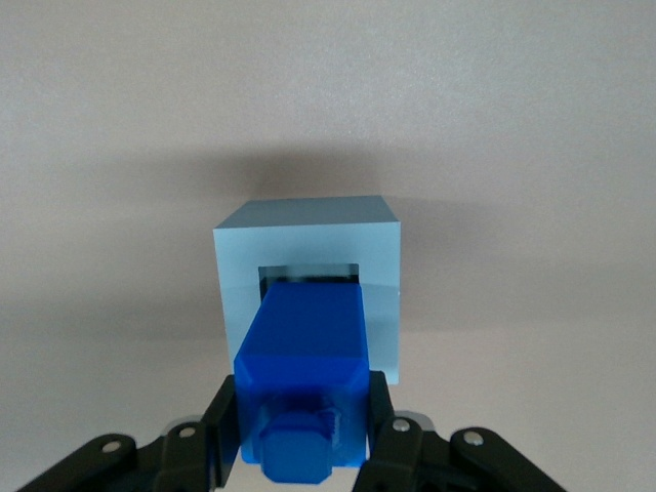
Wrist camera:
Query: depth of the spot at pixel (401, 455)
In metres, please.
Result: 0.09
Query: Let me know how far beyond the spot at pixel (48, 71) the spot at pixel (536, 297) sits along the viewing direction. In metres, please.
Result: 0.04
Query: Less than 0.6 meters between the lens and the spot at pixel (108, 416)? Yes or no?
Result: yes
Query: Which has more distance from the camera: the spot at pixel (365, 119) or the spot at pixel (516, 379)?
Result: spot at pixel (516, 379)
